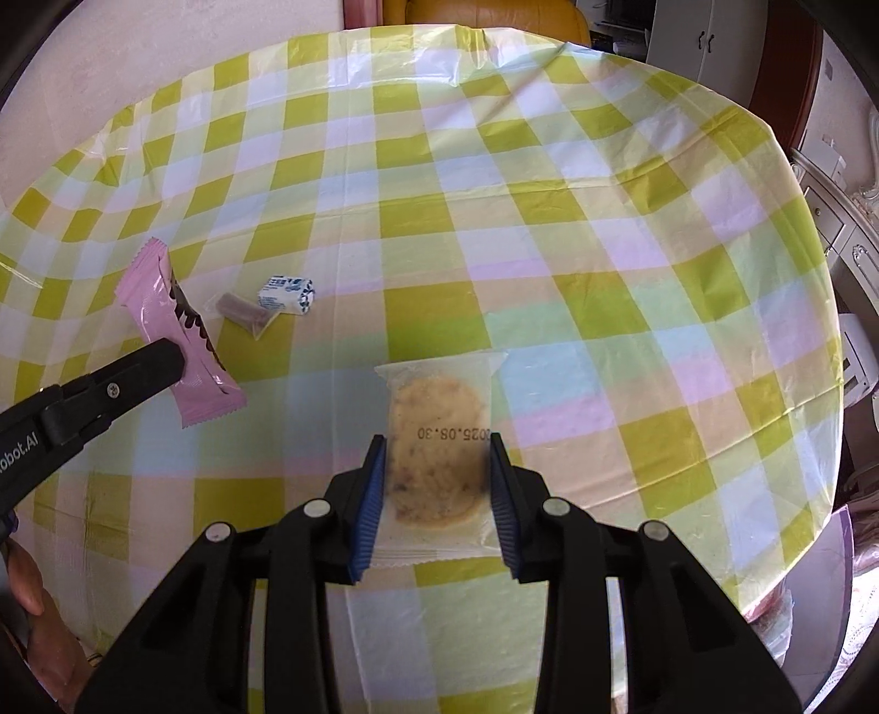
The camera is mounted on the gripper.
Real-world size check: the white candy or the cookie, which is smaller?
white candy
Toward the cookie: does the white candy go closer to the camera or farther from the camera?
closer
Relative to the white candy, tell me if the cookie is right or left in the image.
right
